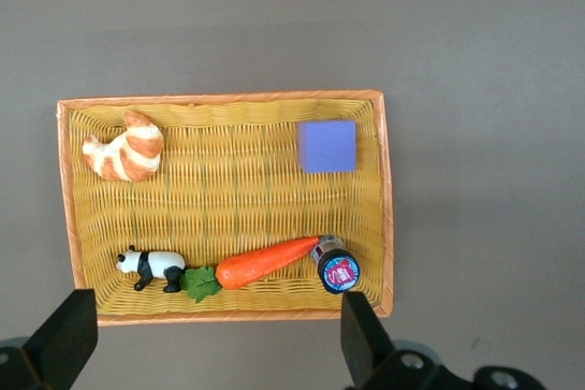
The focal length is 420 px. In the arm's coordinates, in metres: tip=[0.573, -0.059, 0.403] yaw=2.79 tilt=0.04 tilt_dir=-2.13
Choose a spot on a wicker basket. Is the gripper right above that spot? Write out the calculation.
Wicker basket: at (231, 191)
Where the gripper would land: (235, 188)
Offset right in the image ≈ -0.007 m
Offset up in the image ≈ -0.004 m
Image right, in the arm's axes = (cos(yaw), sin(yaw)) = (cos(2.79), sin(2.79)) = (-0.939, 0.344)
Image up, in the arm's axes = (-sin(yaw), cos(yaw)) = (-0.344, -0.939)
Move = offset right × image right + offset up × image up = -0.007 × (-0.939, 0.344) + (-0.004) × (-0.344, -0.939) = (0.008, 0.001) m
Target = tip + move = (0.573, -0.059) + (0.008, 0.001) = (0.581, -0.058) m
Length of the move = √(0.008² + 0.001²) = 0.008 m
Lined up (within 0.02 m)? 0.008 < 0.02, so yes
